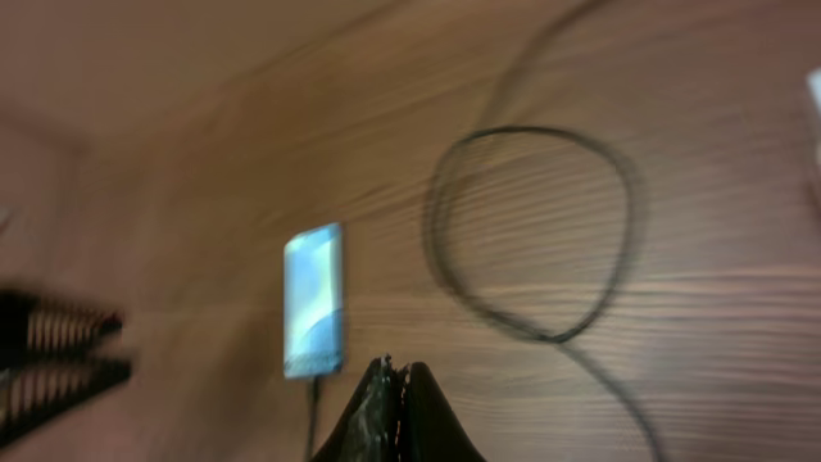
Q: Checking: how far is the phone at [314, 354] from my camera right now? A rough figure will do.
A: approximately 43 centimetres
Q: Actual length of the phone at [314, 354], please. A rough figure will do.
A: approximately 16 centimetres
